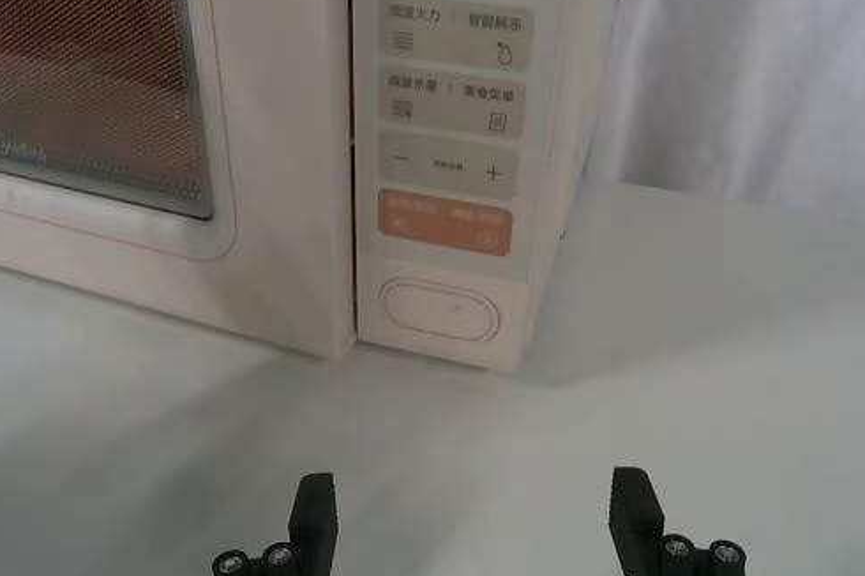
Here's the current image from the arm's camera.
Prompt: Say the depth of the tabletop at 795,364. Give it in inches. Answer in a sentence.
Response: From where the picture was taken, the tabletop at 795,364 is about 14.5 inches away.

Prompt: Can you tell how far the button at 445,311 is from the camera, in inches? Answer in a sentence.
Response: Looking through the camera, the button at 445,311 is about 12.6 inches away.

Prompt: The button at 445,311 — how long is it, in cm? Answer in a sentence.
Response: In real life, the button at 445,311 is about 5.6 centimeters long.

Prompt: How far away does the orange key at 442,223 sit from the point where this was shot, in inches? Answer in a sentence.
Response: The depth of the orange key at 442,223 is 11.6 inches.

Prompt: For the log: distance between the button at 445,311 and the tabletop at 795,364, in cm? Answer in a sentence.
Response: The segment joining the button at 445,311 and the tabletop at 795,364 has a length of 19.5 centimeters.

